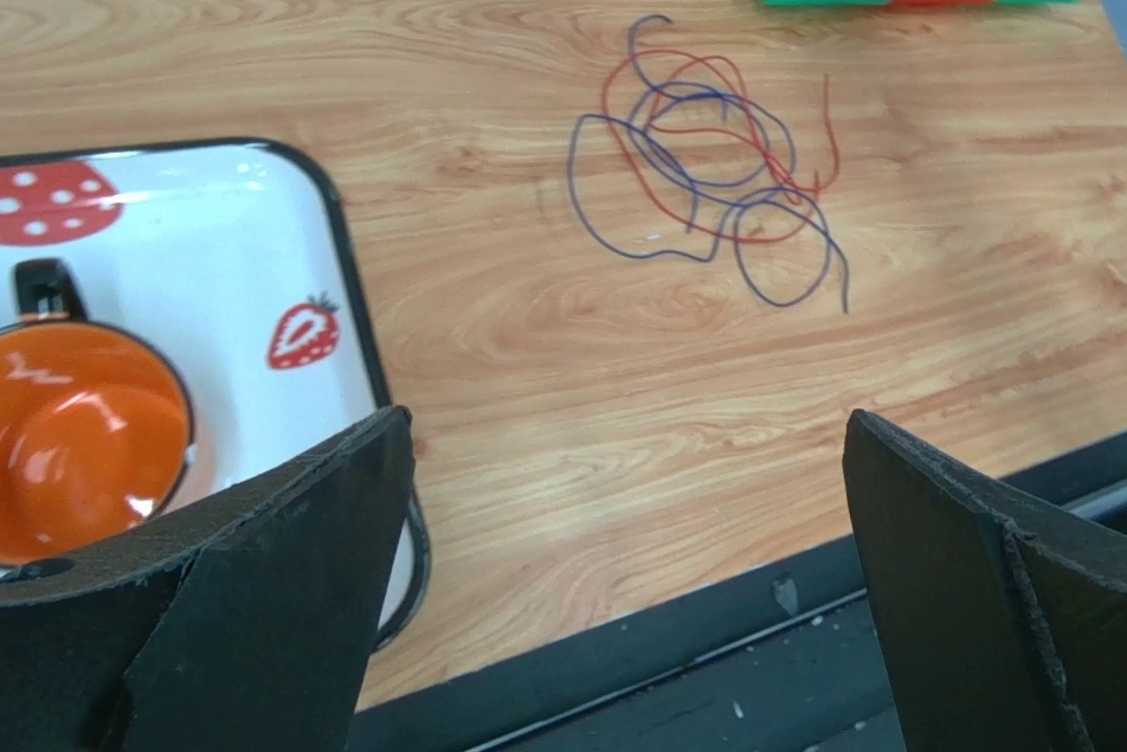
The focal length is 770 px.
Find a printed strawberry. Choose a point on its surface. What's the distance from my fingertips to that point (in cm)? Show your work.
Where the fingertips would meet: pixel (628, 431), depth ≈ 14.9 cm
Printed strawberry: pixel (24, 205), depth ≈ 35.9 cm
Ahead = object depth − fingertip depth = 35.9 − 14.9 = 21.0 cm
Right of the fingertips ≈ -28.6 cm
Down from the fingertips ≈ -7.9 cm
Total distance = √(ahead² + right² + down²) = √(21.0² + (-28.6)² + (-7.9)²) = 36.4 cm
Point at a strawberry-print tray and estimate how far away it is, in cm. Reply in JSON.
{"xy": [198, 229], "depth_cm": 38.6}
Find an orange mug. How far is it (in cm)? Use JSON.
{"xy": [45, 442], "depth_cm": 32.8}
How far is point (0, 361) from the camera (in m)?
0.28
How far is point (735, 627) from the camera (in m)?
0.44
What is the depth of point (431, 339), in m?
0.42
